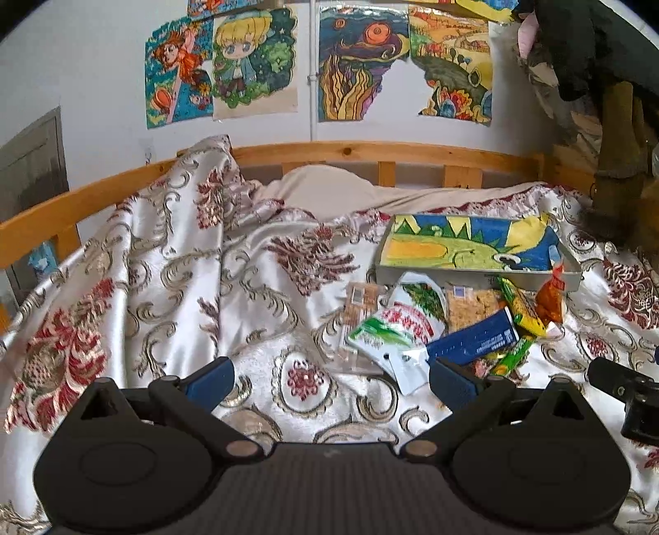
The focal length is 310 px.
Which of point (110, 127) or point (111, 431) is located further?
point (110, 127)

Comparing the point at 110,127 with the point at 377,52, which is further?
the point at 110,127

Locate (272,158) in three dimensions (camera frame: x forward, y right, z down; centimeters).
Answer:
(76.3, -16.3, -34.4)

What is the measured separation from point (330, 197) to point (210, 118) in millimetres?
464

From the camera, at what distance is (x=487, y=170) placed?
75.0cm

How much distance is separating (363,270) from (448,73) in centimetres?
67.4

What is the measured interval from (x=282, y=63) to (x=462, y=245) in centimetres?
68.4

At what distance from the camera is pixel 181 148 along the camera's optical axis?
31.27 inches

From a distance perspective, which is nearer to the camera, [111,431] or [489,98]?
[111,431]

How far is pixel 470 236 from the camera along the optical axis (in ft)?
1.950

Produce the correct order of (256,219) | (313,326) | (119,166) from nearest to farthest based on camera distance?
(313,326) → (256,219) → (119,166)

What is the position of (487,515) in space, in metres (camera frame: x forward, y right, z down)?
(0.037, 0.027, 0.040)

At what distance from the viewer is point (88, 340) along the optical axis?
0.645 feet

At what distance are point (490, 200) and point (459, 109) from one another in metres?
0.306

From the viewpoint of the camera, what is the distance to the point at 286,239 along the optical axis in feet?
1.787

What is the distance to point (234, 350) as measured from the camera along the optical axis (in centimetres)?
31.0

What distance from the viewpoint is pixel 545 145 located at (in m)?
0.739

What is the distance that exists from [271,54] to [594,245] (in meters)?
0.928

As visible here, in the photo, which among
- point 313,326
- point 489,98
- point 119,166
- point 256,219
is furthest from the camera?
point 119,166

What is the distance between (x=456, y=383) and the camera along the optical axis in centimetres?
10.8

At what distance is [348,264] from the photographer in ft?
1.749

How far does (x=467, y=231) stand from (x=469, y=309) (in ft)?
0.986

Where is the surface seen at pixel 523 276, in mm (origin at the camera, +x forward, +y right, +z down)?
(398, 288, -14)
